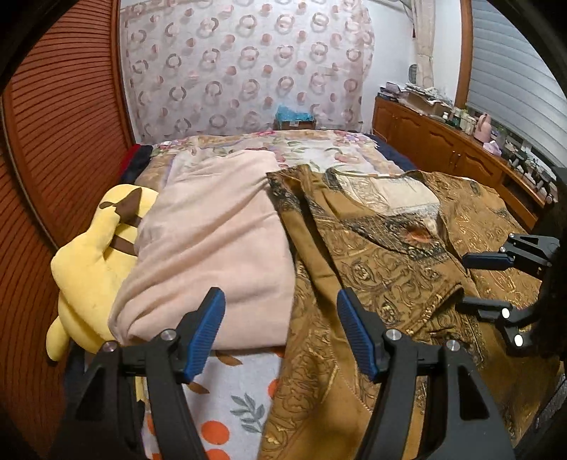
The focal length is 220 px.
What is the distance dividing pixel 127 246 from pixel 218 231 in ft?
0.937

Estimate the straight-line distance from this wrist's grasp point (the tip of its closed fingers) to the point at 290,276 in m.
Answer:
0.049

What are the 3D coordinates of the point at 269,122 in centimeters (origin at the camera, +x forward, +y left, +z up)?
(183.9, 11.1, 104.6)

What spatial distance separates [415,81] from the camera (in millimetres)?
1432

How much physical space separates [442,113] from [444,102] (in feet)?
0.365

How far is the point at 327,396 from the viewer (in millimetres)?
118

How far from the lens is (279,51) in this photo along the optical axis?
1381mm

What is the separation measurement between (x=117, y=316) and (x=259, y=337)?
13.4 centimetres

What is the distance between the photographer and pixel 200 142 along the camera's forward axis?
3.666 feet

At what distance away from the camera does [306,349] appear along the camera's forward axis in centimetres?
14.0

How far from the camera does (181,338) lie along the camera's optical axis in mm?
73

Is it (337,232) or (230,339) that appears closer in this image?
(230,339)

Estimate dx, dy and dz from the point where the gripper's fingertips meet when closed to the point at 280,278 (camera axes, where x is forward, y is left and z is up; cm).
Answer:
(4.5, 0.0, -0.1)

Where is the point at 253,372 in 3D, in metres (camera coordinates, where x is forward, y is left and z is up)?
(0.140, 0.021, -0.104)

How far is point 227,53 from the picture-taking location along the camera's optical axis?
1.305 meters

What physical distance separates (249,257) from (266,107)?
6.383ft

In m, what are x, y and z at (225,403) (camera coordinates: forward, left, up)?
(0.120, 0.040, -0.123)

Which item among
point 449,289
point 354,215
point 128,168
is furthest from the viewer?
point 128,168

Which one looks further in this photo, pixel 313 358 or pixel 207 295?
pixel 313 358

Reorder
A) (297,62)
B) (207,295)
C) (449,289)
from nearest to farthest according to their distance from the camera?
1. (207,295)
2. (449,289)
3. (297,62)

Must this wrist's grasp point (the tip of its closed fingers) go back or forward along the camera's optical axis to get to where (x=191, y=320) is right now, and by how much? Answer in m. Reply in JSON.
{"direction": "back", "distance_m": 0.046}

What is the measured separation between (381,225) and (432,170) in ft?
5.360

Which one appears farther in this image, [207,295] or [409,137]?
[409,137]

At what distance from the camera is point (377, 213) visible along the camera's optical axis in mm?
265

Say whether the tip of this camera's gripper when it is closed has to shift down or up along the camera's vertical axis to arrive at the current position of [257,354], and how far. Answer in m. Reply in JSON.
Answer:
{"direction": "down", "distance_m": 0.058}

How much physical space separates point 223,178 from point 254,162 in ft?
0.167

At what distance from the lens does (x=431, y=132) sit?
4.136ft
